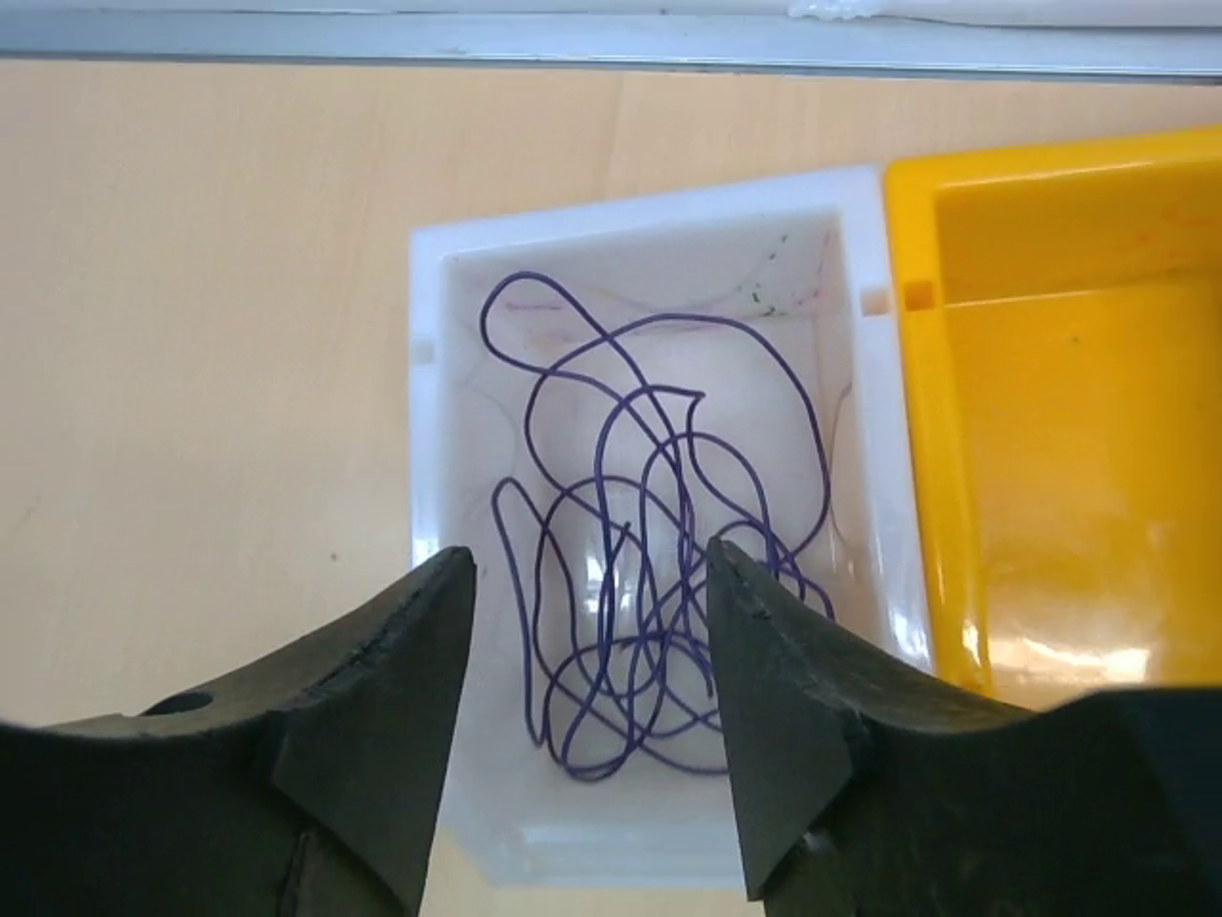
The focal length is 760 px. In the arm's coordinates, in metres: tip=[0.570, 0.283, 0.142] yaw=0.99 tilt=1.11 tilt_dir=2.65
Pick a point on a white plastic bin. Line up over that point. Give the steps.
White plastic bin: pixel (783, 256)
Spot straight below the gripper: (655, 590)
Error right in the image ≈ 0.045 m
Error up in the image ≈ 0.083 m
Image right, in the arm's axes = (cos(yaw), sin(yaw)) = (cos(0.99), sin(0.99)) = (0.549, 0.836)
Image up, in the arm's axes = (-sin(yaw), cos(yaw)) = (-0.836, 0.549)
Move = error right · image right + error up · image up = 0.045 · (0.549, 0.836) + 0.083 · (-0.836, 0.549) = (-0.045, 0.083) m
Target = tip + move = (0.570, 0.283) + (-0.045, 0.083) = (0.525, 0.366) m
Length of the move = √((-0.045)² + 0.083²) = 0.094 m
Lined up before moving (within 0.02 m)? 0.094 ≥ 0.02, so no
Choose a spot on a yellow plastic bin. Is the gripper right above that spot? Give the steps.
Yellow plastic bin: pixel (1058, 268)
Spot straight below the gripper: (655, 590)
Error right in the image ≈ 0.123 m
Error up in the image ≈ 0.087 m
Image right, in the arm's axes = (cos(yaw), sin(yaw)) = (cos(0.99), sin(0.99)) = (0.549, 0.836)
Image up, in the arm's axes = (-sin(yaw), cos(yaw)) = (-0.836, 0.549)
Move = error right · image right + error up · image up = 0.123 · (0.549, 0.836) + 0.087 · (-0.836, 0.549) = (-0.005, 0.151) m
Target = tip + move = (0.570, 0.283) + (-0.005, 0.151) = (0.565, 0.434) m
Length of the move = √((-0.005)² + 0.151²) = 0.151 m
Lined up (within 0.02 m)? 0.151 ≥ 0.02, so no
